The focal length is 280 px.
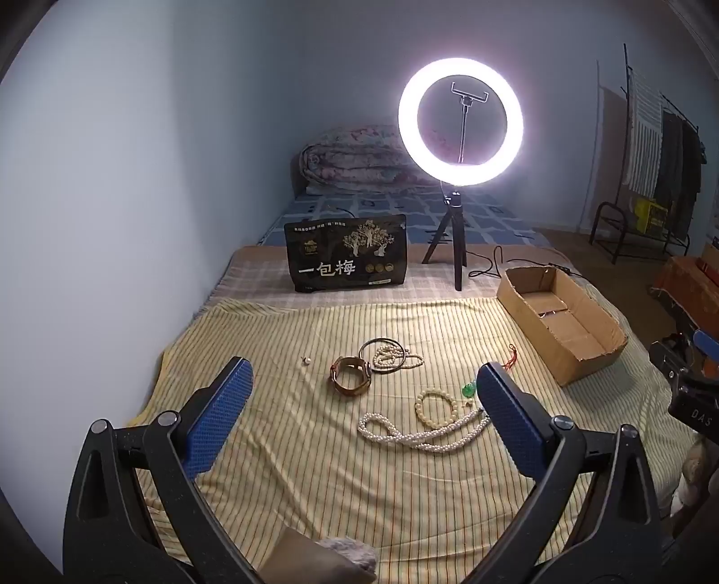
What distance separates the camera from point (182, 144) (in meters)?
0.409

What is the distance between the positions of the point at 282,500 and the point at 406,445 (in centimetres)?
16.0

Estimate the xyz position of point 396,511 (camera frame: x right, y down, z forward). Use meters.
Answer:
(0.038, 0.242, 0.219)

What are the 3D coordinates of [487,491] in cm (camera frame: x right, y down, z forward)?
(14.5, 23.6, 22.5)

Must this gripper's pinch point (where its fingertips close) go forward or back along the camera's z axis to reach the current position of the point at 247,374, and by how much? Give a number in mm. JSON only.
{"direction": "back", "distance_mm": 28}

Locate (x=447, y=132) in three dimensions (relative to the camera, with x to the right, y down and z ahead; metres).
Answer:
(0.552, -0.959, 1.510)

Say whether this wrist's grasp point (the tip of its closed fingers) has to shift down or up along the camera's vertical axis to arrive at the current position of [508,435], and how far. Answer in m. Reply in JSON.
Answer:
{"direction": "down", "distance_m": 0.017}

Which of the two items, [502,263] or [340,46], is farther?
[340,46]

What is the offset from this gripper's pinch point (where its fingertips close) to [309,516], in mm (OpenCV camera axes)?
(-53, 211, 82)

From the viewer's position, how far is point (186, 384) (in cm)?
34.7

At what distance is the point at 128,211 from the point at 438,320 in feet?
1.807

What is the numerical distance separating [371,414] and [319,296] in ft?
0.934

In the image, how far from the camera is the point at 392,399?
35.0 centimetres

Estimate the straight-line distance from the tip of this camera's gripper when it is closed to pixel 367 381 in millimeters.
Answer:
252

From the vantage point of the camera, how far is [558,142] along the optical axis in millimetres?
1472

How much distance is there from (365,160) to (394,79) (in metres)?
0.695

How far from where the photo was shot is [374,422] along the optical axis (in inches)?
12.71

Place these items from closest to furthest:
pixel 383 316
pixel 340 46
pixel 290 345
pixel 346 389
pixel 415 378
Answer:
pixel 346 389 < pixel 415 378 < pixel 290 345 < pixel 383 316 < pixel 340 46

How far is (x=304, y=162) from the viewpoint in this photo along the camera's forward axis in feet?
3.817

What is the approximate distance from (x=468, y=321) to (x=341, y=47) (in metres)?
1.690

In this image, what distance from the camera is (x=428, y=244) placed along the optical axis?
757mm

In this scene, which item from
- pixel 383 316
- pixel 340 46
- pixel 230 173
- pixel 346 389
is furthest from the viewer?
pixel 340 46

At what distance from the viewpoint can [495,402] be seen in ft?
0.285

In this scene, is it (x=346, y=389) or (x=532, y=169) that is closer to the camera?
(x=346, y=389)

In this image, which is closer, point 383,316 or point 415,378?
point 415,378

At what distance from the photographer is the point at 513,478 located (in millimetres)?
231

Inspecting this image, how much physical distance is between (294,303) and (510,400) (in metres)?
0.490
